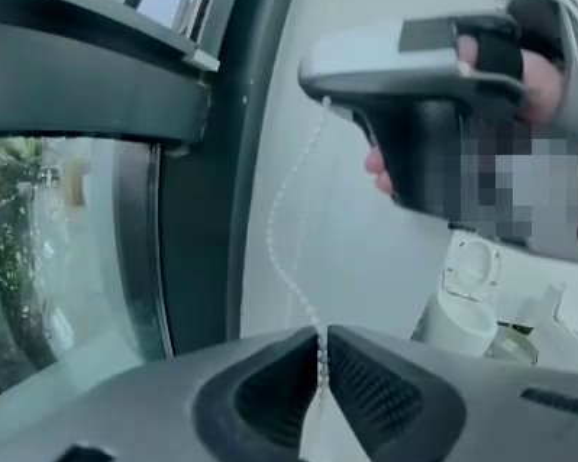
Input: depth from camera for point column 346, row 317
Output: roughly 25.5 cm
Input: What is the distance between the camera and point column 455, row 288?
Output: roughly 122.0 cm
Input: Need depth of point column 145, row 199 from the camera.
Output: roughly 29.6 cm
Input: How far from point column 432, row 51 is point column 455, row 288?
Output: roughly 164.5 cm
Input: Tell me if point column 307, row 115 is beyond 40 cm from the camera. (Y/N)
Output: N
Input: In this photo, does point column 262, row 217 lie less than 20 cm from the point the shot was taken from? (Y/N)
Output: N
